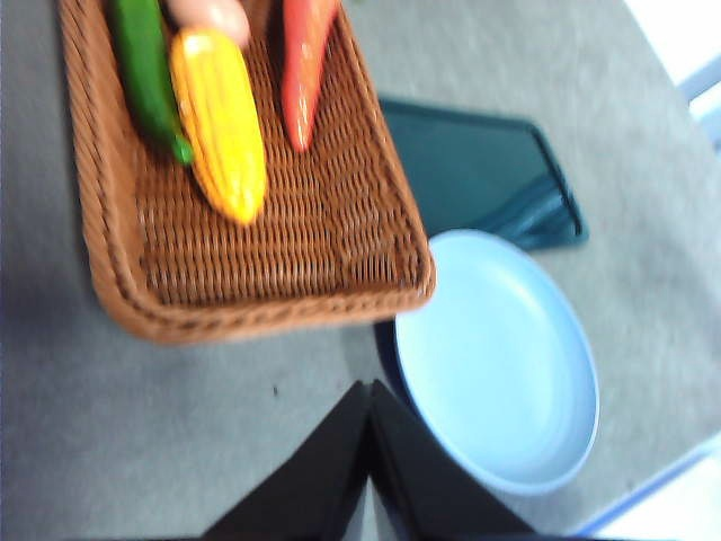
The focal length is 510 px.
In a horizontally mirrored copy of this shot, the carrot at [305, 62] sits on which side of the green vegetable at [148, 73], right or left?
Left.
If I'm looking into the lens and want the green vegetable at [148, 73] moved next to the carrot at [305, 62], do I move it to my right or left?
Left.
Someone sees this photo directly on a screen. Which half, left or right, should they look at to find the whole corn at [220, 118]?
Left.
If the whole corn at [220, 118] were pushed sideways toward the image's nearest edge, would it go right or left?
Left.
